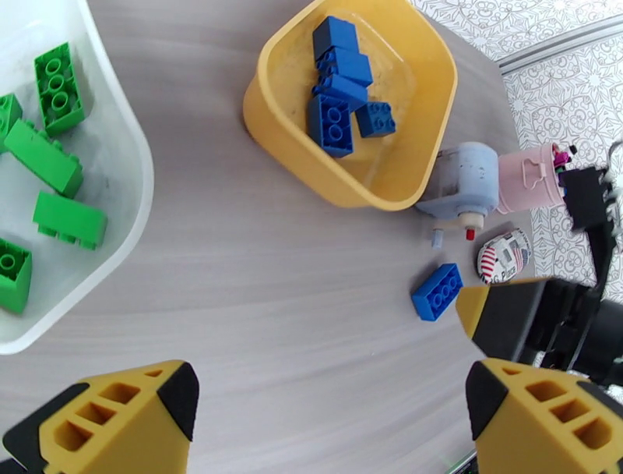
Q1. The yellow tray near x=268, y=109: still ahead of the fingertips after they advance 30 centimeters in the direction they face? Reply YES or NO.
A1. NO

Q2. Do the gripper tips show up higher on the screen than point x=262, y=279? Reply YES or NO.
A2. NO

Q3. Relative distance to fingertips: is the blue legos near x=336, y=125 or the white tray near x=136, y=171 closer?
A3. the white tray

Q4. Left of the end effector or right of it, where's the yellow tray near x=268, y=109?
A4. left

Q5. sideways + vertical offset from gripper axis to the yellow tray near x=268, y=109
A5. 3.4 centimeters left and 6.3 centimeters up

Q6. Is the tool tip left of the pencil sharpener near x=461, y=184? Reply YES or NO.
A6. YES

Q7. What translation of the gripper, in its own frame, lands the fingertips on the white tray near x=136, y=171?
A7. 9.9 centimeters left, 4.3 centimeters up and 9.0 centimeters forward

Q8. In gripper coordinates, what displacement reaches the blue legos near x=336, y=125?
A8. 1.1 centimeters right, 4.1 centimeters up and 21.2 centimeters forward

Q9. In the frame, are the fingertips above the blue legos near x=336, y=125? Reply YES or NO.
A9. NO

